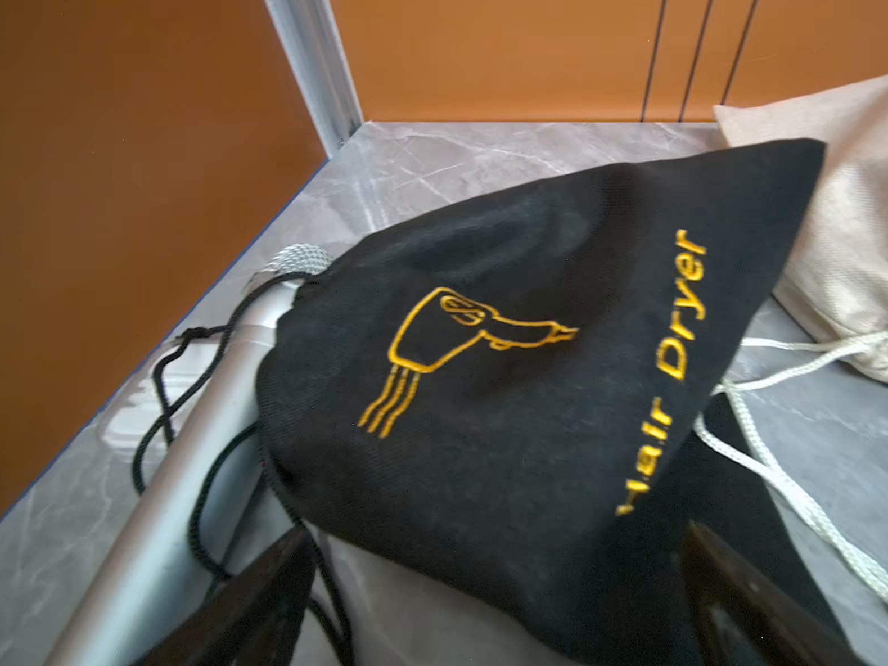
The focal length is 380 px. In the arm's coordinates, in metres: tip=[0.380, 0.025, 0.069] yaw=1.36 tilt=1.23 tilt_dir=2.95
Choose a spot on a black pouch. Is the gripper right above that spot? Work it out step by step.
Black pouch: at (524, 381)
Spot straight below the gripper: (498, 545)
Offset right in the image ≈ 0.009 m
Offset up in the image ≈ 0.036 m
Image right, in the arm's axes = (cos(yaw), sin(yaw)) = (cos(1.36), sin(1.36)) = (0.209, 0.978)
Image up, in the arm's axes = (-sin(yaw), cos(yaw)) = (-0.978, 0.209)
Move = offset right × image right + offset up × image up = 0.009 × (0.209, 0.978) + 0.036 × (-0.978, 0.209) = (-0.033, 0.016) m
Target = tip + move = (0.380, 0.025) + (-0.033, 0.016) = (0.347, 0.041) m
Distance to move = √((-0.033)² + 0.016²) = 0.037 m
Lined up (within 0.02 m)? 0.037 ≥ 0.02, so no
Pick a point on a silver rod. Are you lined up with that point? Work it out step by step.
Silver rod: at (204, 437)
Spot straight below the gripper: (498, 545)
Offset right in the image ≈ -0.114 m
Offset up in the image ≈ 0.043 m
Image right, in the arm's axes = (cos(yaw), sin(yaw)) = (cos(1.36), sin(1.36)) = (0.209, 0.978)
Image up, in the arm's axes = (-sin(yaw), cos(yaw)) = (-0.978, 0.209)
Move = offset right × image right + offset up × image up = -0.114 × (0.209, 0.978) + 0.043 × (-0.978, 0.209) = (-0.066, -0.103) m
Target = tip + move = (0.380, 0.025) + (-0.066, -0.103) = (0.314, -0.078) m
Distance to move = √((-0.066)² + (-0.103)²) = 0.122 m
Lined up (within 0.02 m)? 0.122 ≥ 0.02, so no
